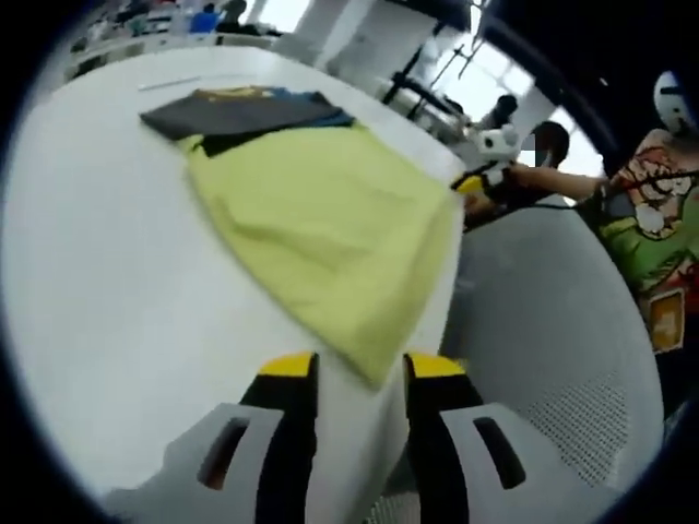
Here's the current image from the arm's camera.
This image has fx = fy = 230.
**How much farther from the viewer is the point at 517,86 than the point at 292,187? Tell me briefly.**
The point at 517,86 is farther by 2417 mm.

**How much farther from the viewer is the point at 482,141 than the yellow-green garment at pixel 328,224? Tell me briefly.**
The point at 482,141 is farther by 193 mm.

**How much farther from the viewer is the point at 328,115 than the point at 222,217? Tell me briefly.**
The point at 328,115 is farther by 198 mm.

